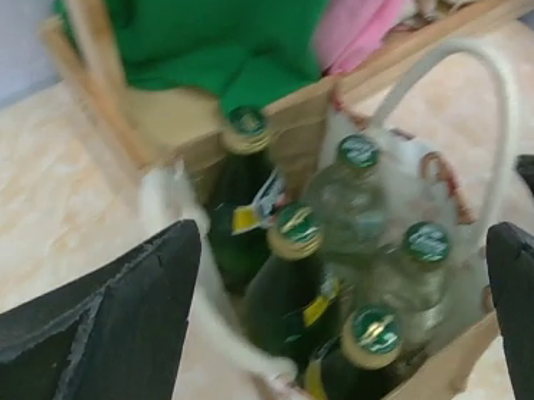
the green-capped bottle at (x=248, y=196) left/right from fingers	6.2 cm to the left
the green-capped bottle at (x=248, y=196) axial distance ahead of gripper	13.8 cm
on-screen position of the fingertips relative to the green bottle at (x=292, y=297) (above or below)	above
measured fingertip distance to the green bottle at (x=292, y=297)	19.2 cm
